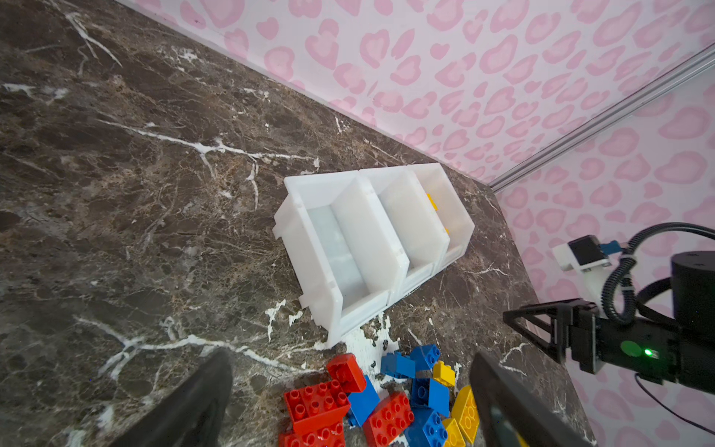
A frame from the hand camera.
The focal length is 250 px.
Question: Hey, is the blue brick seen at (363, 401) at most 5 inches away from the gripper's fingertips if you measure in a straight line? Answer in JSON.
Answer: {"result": false}

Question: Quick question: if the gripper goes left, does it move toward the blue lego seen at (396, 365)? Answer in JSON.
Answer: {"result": false}

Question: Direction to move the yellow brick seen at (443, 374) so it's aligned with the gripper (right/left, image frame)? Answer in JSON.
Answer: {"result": "left"}

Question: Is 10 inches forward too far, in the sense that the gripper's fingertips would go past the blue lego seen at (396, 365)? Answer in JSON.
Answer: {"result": true}

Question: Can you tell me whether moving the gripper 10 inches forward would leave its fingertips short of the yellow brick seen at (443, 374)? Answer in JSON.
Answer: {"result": false}

